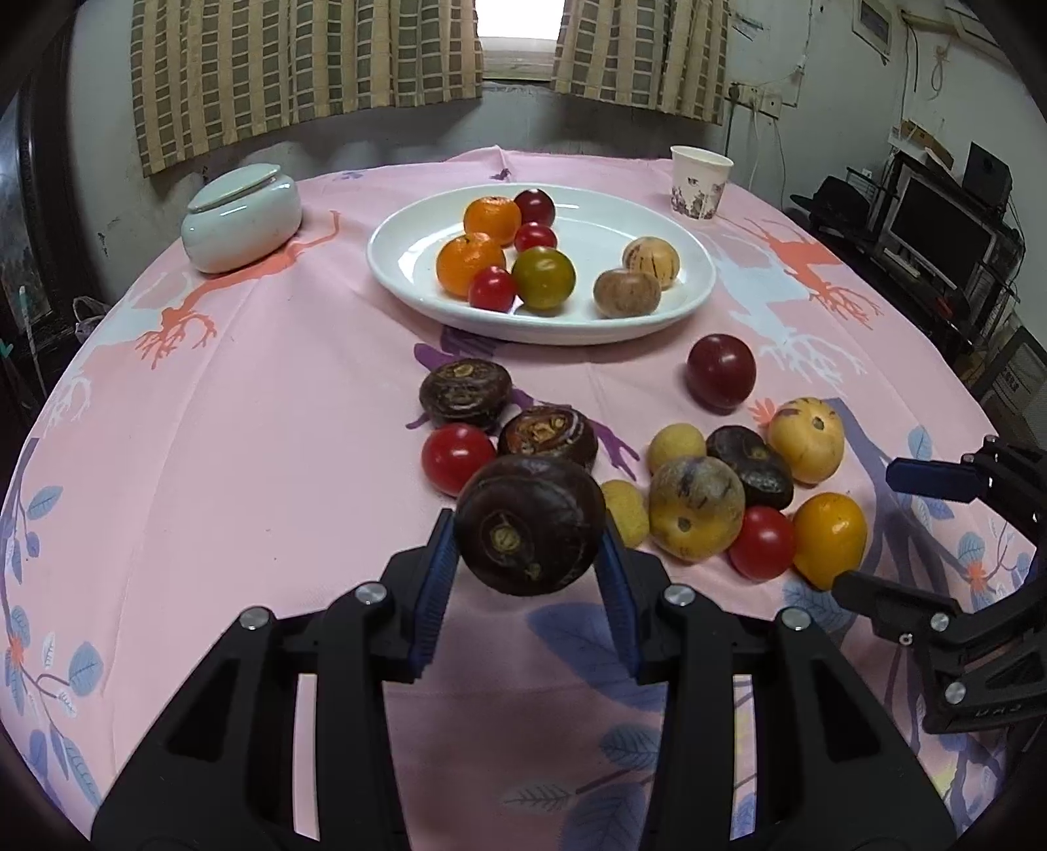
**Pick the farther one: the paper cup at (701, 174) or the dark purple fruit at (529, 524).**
The paper cup.

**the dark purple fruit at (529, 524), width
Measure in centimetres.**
4.1 centimetres.

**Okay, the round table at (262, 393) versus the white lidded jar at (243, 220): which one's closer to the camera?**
The round table.

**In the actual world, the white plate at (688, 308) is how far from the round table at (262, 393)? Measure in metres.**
0.245 metres.

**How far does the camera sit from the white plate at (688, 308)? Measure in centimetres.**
20.7 centimetres.

